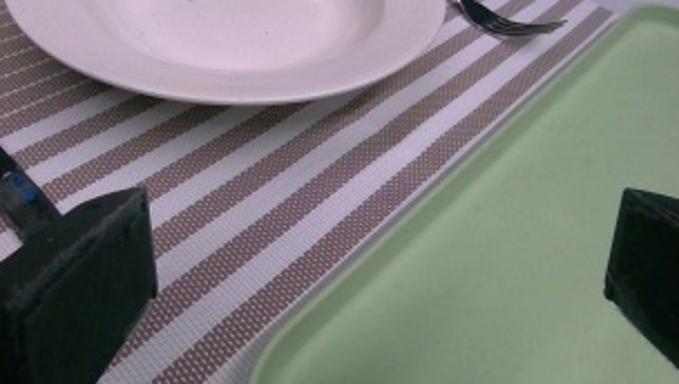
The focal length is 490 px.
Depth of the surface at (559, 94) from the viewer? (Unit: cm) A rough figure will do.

about 25 cm

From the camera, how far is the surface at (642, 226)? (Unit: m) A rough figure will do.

about 0.08 m

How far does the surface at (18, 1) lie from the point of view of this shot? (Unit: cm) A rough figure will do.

about 20 cm

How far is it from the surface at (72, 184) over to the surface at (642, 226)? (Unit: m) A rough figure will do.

about 0.19 m

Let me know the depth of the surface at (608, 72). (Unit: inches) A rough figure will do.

about 11 in

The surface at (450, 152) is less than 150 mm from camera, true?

no

